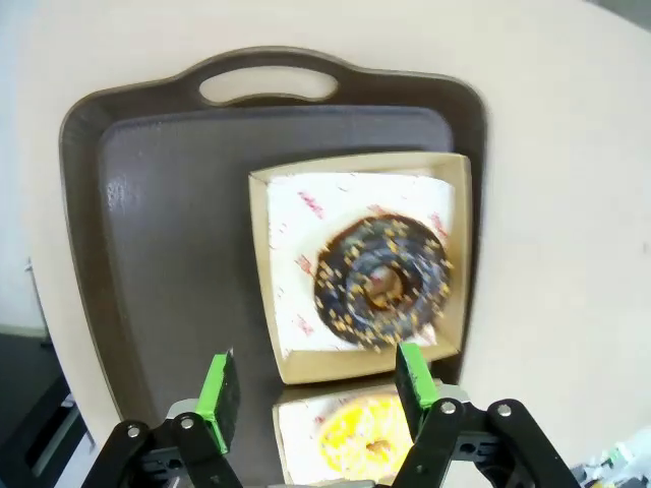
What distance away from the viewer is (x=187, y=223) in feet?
0.791

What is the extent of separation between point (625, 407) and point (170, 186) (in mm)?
623

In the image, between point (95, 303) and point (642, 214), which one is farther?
point (642, 214)

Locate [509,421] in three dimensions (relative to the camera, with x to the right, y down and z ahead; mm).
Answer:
(57, 54, 96)

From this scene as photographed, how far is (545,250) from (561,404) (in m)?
0.209

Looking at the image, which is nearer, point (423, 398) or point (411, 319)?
point (423, 398)

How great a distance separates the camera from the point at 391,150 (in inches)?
9.38

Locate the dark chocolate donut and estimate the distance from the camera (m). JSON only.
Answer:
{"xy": [381, 282], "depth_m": 0.232}

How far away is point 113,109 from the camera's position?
20.2 cm

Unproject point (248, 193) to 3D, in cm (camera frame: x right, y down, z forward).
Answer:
(-5.0, -3.7, 24.0)

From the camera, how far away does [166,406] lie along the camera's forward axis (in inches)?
11.15

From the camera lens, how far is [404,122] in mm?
233

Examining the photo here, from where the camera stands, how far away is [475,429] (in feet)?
0.322

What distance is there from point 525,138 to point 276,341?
24.0cm

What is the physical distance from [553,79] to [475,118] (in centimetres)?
10.0

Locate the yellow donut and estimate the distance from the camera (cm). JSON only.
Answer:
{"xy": [371, 442], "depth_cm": 27.1}

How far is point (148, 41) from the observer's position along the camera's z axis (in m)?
0.205

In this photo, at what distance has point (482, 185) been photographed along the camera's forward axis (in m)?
0.227

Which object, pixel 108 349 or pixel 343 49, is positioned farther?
pixel 108 349
